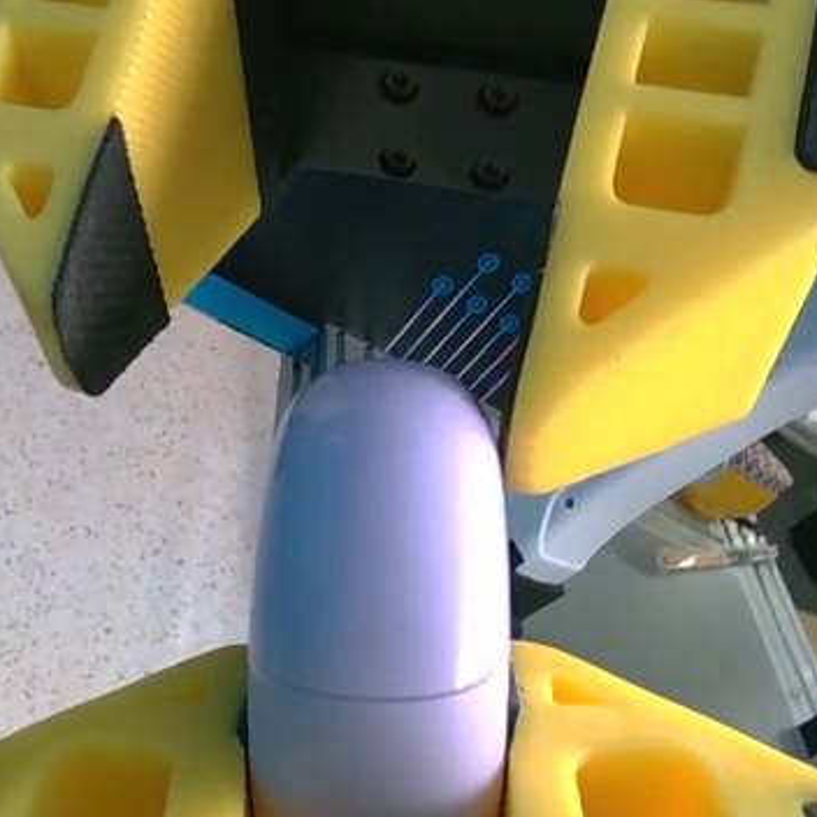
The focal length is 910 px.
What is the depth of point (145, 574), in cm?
51.0
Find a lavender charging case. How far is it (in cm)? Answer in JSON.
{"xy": [379, 534], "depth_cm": 6.2}
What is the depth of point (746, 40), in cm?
8.6
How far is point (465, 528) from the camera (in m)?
0.064
